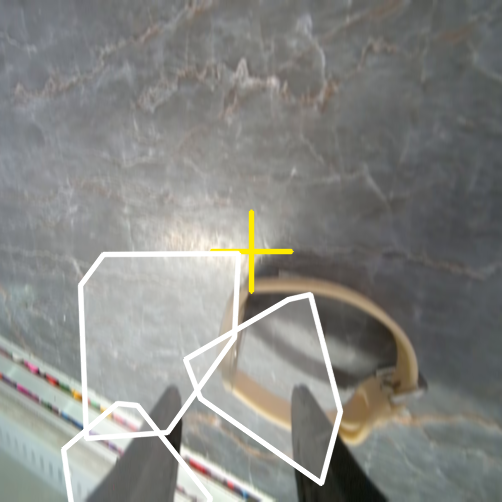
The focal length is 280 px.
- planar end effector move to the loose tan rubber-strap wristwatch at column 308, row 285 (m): right: 0.030, then up: 0.023
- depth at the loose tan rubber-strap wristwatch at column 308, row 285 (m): 0.115
